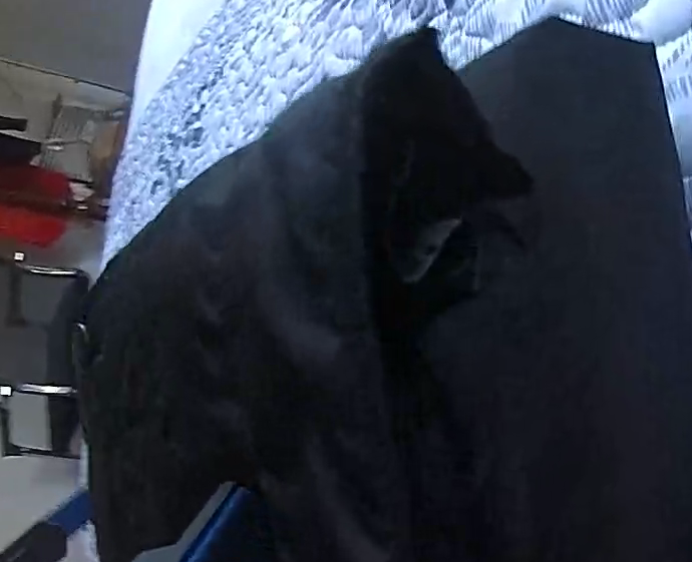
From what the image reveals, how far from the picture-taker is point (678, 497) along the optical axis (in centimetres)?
9.1

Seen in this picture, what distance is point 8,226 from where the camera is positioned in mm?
2174

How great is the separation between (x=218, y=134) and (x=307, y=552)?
471 mm

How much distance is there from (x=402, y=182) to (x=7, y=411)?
6.530 feet

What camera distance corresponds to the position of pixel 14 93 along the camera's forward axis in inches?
97.62

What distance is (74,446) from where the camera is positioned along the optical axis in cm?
201.8

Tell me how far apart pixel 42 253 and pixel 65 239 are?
13.6 centimetres

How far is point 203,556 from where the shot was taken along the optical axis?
0.092 m

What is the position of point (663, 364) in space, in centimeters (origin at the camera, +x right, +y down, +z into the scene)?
(5.5, 1.5, 9.7)

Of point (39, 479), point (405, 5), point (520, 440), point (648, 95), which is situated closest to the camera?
point (520, 440)

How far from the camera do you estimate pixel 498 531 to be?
9.0 centimetres

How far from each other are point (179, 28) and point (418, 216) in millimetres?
918

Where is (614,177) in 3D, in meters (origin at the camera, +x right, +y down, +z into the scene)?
(0.049, -0.020, 0.106)

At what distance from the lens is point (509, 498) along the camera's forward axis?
92mm

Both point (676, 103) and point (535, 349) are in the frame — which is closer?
point (535, 349)

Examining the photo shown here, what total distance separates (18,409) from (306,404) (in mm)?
2322

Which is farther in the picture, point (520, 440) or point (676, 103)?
point (676, 103)

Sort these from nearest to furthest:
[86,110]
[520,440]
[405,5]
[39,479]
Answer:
1. [520,440]
2. [405,5]
3. [39,479]
4. [86,110]

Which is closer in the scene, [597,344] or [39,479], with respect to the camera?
[597,344]

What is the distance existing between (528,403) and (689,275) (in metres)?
0.044

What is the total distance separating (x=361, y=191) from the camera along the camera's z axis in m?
0.091

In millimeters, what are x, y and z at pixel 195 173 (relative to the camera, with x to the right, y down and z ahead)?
(-142, -98, 554)

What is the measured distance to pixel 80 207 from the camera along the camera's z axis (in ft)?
7.645
